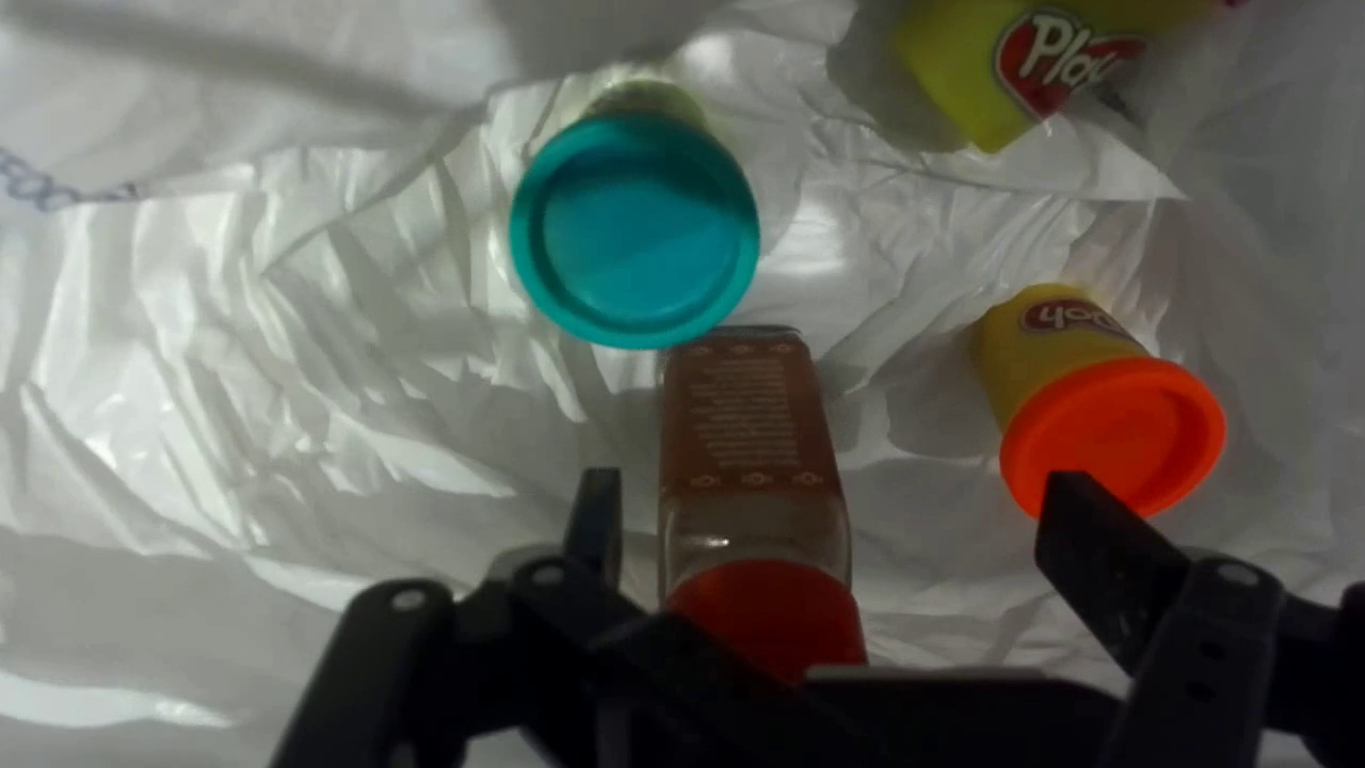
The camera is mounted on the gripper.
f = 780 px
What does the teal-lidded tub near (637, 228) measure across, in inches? 2.0 inches
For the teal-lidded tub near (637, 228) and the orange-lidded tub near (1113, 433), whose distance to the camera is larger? The orange-lidded tub
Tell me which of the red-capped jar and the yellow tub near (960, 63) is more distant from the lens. The red-capped jar
